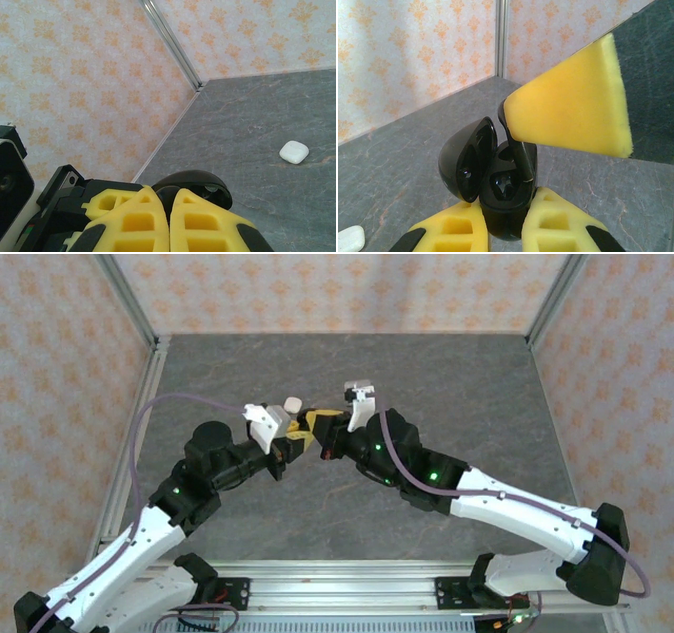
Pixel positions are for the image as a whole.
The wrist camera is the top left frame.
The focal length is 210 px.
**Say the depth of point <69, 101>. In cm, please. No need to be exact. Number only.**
59

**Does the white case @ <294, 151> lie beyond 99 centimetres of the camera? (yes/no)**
no

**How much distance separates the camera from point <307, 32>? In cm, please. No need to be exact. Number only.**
51

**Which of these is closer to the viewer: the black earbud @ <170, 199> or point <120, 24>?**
black earbud @ <170, 199>

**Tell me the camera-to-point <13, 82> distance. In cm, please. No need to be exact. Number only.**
50

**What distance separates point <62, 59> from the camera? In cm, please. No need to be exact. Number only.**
56

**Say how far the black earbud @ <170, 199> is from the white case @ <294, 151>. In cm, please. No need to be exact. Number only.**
41

